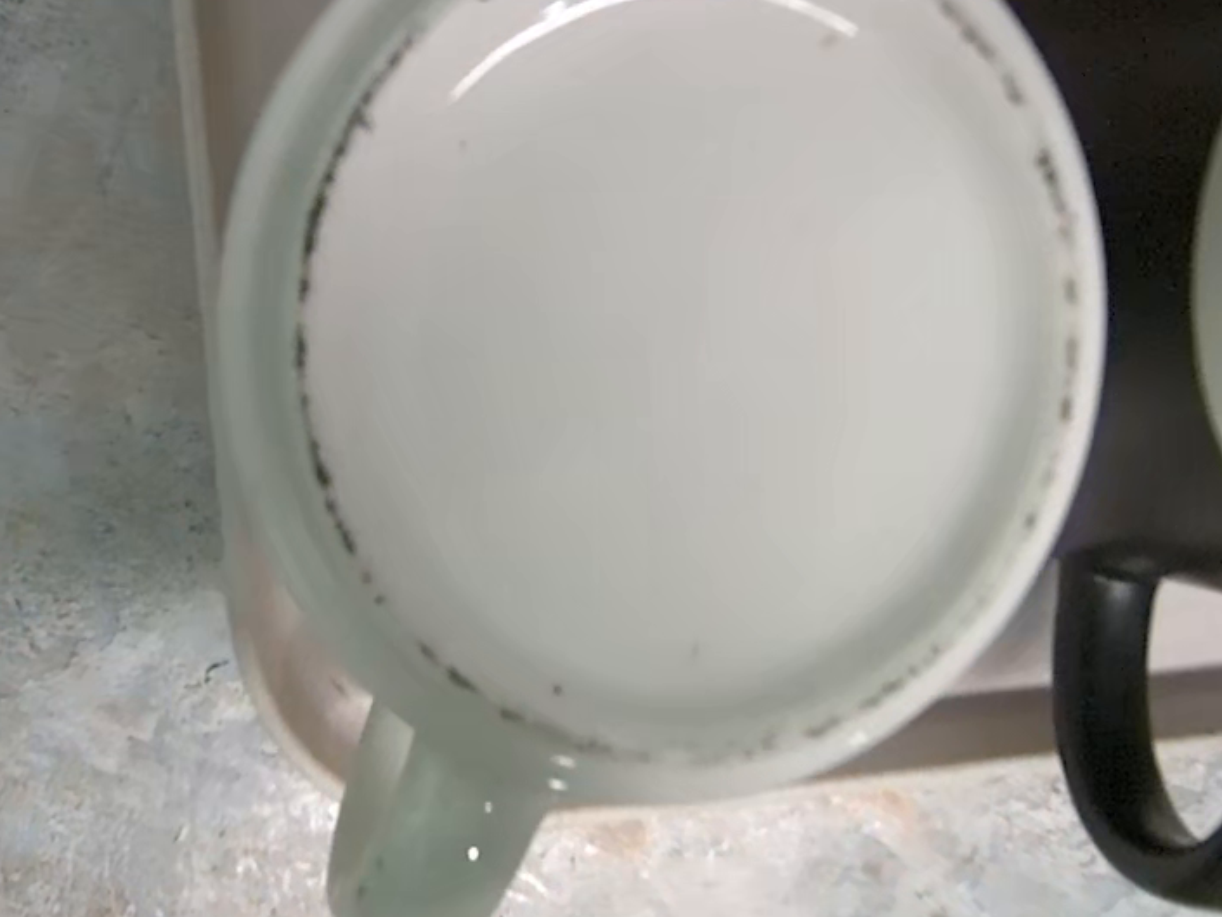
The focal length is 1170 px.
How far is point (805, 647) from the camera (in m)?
0.111
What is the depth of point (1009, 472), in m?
0.111
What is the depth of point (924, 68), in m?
0.105
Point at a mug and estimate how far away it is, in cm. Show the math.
Position in the image: (661, 269)
Edge pixels: (223, 473), (1098, 246)
Size in pixels = √((1098 - 223)² + (473 - 246)²) = 904 px
Physical size ≈ 8.3 cm
Distance = focal length · physical size / size in pixels = 1170 · 8.3 / 904 = 10.7 cm
